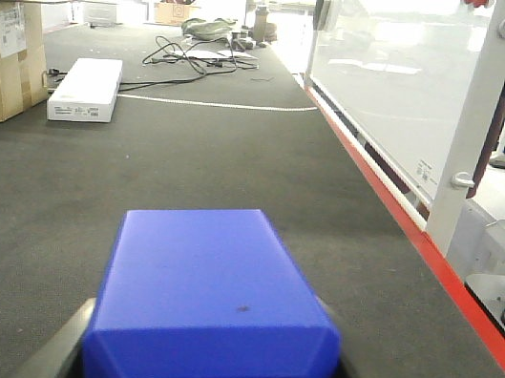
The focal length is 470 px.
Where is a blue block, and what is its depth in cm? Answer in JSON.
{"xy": [211, 339], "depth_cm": 8.2}
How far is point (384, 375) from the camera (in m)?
0.086
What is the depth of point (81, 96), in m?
1.099
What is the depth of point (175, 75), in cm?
166.3
